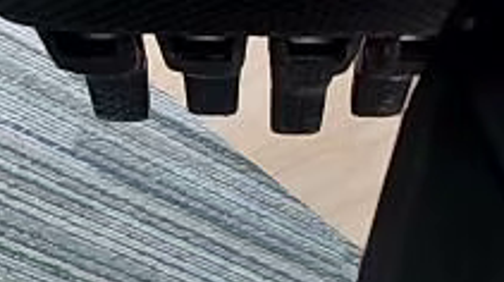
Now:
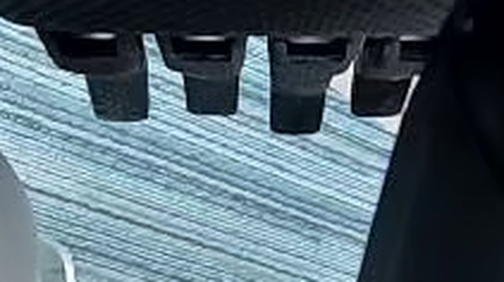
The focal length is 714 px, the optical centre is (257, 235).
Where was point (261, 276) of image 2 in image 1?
out of view
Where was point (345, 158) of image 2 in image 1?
out of view
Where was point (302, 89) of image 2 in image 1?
on the gripper
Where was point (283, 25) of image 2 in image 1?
on the gripper
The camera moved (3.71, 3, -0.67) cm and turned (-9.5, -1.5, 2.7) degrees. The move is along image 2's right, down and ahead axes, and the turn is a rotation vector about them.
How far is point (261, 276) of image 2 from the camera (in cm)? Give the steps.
Same point in image 1: out of view, so can't triangulate
Depth ≈ 60.5 cm
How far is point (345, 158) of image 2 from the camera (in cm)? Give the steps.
Same point in image 1: out of view, so can't triangulate
Depth ≈ 64.3 cm
